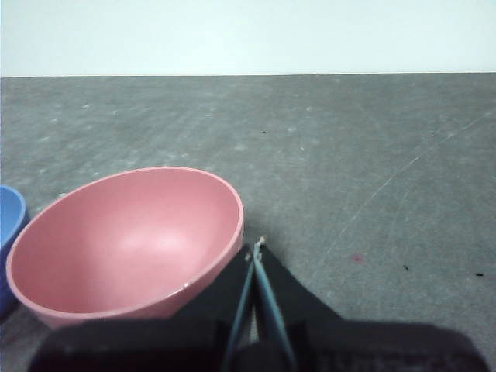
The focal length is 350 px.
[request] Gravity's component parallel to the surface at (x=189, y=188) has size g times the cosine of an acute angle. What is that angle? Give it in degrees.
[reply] roughly 15 degrees
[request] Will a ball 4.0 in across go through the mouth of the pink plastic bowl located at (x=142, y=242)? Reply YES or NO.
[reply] YES
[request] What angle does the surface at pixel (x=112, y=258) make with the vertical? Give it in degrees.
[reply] roughly 42 degrees
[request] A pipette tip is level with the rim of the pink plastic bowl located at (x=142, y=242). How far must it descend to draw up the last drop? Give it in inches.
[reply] roughly 2.9 in
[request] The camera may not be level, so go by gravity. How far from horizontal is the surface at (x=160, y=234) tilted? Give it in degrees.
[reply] roughly 49 degrees
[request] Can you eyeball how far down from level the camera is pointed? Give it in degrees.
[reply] roughly 33 degrees
